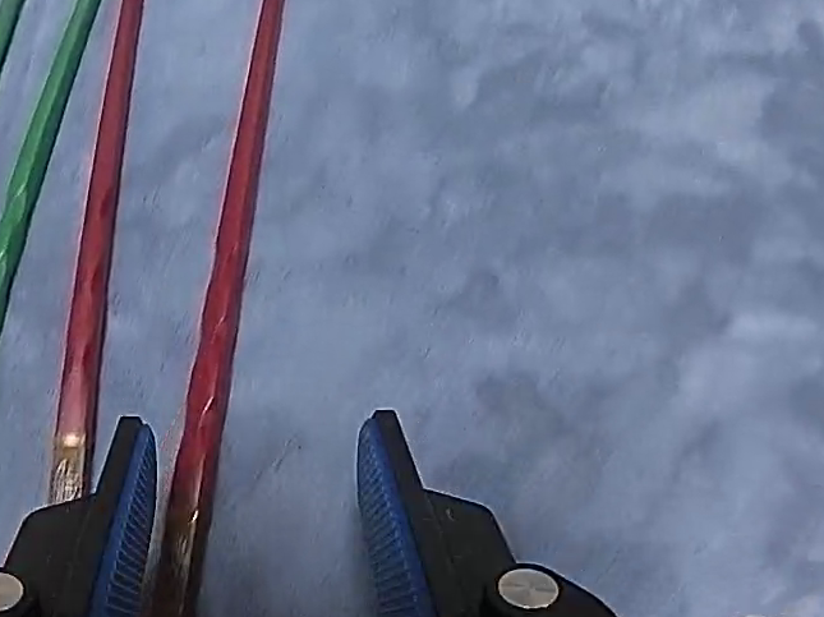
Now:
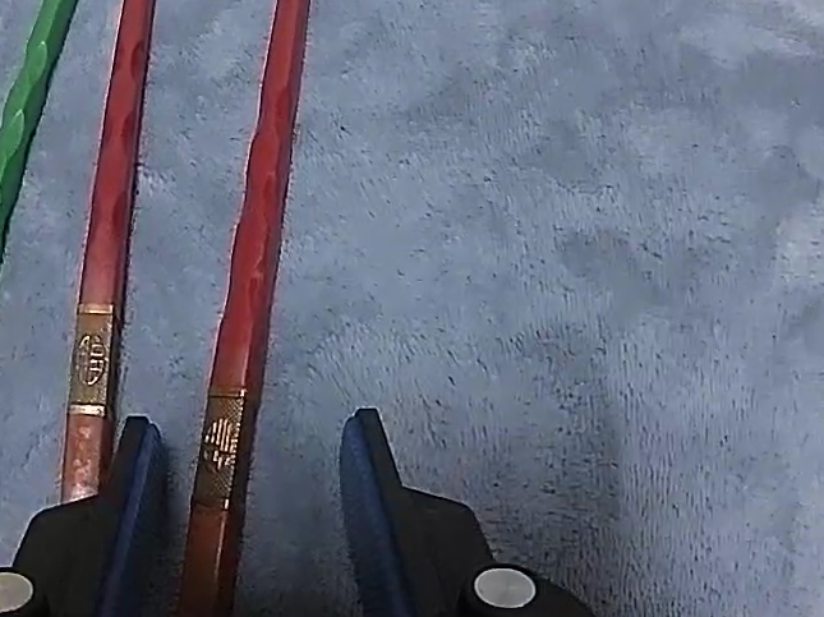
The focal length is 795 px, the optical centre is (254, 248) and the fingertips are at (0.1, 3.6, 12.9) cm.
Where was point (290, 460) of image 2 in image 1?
[233, 572]
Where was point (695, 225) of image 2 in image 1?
[601, 363]
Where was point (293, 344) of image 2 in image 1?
[237, 473]
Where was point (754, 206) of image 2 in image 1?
[658, 343]
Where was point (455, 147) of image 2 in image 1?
[387, 295]
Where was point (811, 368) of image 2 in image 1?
[706, 487]
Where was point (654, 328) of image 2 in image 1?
[558, 457]
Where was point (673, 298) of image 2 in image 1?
[577, 429]
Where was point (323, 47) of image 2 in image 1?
[272, 197]
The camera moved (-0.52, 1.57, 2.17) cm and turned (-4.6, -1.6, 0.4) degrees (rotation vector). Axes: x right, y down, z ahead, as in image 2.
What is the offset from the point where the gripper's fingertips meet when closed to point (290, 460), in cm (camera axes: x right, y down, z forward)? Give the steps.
Same point in image 1: (233, 572)
Lens distortion: too large to triangulate
Depth by eye ≈ 12.8 cm
Right of the camera = (x - centre x) × depth / focal length = (290 - 254) × 12.8 / 795 = 0.6 cm
Down from the camera = (y - centre y) × depth / focal length = (460 - 248) × 12.8 / 795 = 3.4 cm
From the fingertips = (right, down, depth) - fingertips = (0.6, 3.4, 12.8) - (0.1, 3.6, 12.9) = (0.5, -0.2, -0.1) cm
Is that point where the fingertips would close? yes
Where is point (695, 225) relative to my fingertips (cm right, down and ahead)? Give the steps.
Same point in image 1: (601, 363)
Lens distortion: too large to triangulate
Depth by eye ≈ 13.4 cm
Right of the camera ≈ 8.4 cm
Down from the camera ≈ -0.4 cm
From the fingertips = (right, down, depth) - fingertips = (8.4, -0.4, 13.4) - (0.1, 3.6, 12.9) = (8.3, -4.0, 0.5) cm
Is that point where the fingertips would close? no
